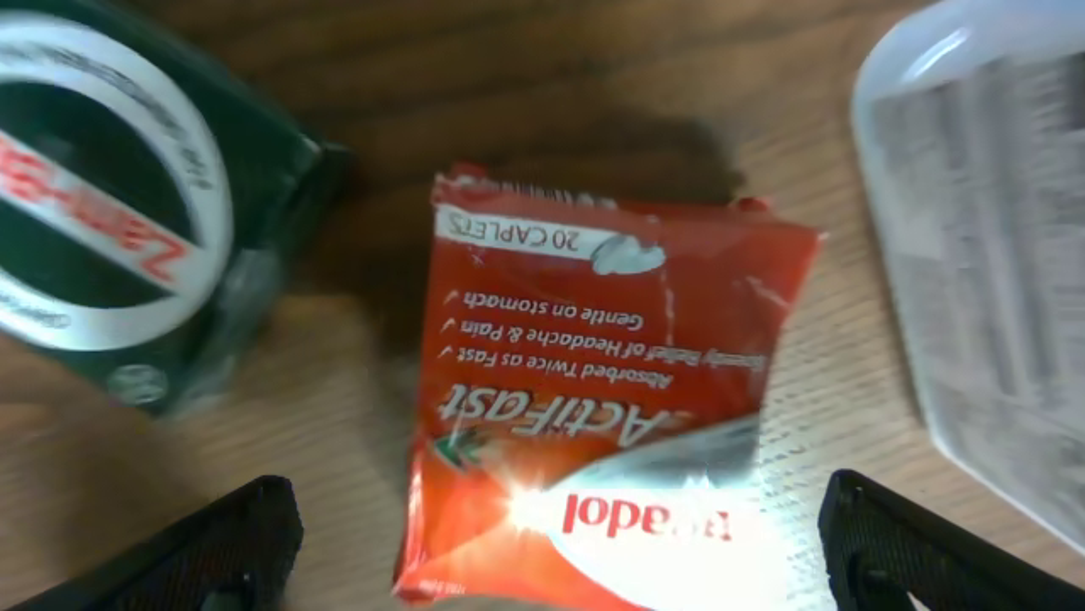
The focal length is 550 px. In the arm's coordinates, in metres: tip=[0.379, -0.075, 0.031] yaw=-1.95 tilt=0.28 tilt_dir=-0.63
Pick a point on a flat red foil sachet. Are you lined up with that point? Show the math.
Flat red foil sachet: at (592, 391)
Where the gripper would land: (538, 484)
Gap right in the image ≈ 0.009 m
Gap up in the image ≈ 0.019 m
Image right, in the arm's axes = (cos(yaw), sin(yaw)) = (cos(-1.95), sin(-1.95)) = (-0.370, -0.929)
Image up, in the arm's axes = (-sin(yaw), cos(yaw)) = (0.929, -0.370)
Move = gap right · image right + gap up · image up = 0.009 · (-0.370, -0.929) + 0.019 · (0.929, -0.370) = (0.014, -0.015) m
Target = tip + move = (0.379, -0.075) + (0.014, -0.015) = (0.393, -0.090) m
Distance to move = √(0.014² + (-0.015)²) = 0.021 m
Lined up (within 0.02 m)? 0.021 ≥ 0.02, so no
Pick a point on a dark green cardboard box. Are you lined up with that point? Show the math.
Dark green cardboard box: at (153, 202)
Where the gripper would land: (538, 484)
Gap right in the image ≈ -0.068 m
Gap up in the image ≈ 0.051 m
Image right, in the arm's axes = (cos(yaw), sin(yaw)) = (cos(-1.95), sin(-1.95)) = (-0.370, -0.929)
Image up, in the arm's axes = (-sin(yaw), cos(yaw)) = (0.929, -0.370)
Move = gap right · image right + gap up · image up = -0.068 · (-0.370, -0.929) + 0.051 · (0.929, -0.370) = (0.073, 0.044) m
Target = tip + move = (0.379, -0.075) + (0.073, 0.044) = (0.452, -0.031) m
Distance to move = √(0.073² + 0.044²) = 0.085 m
Lined up (within 0.02 m)? 0.085 ≥ 0.02, so no
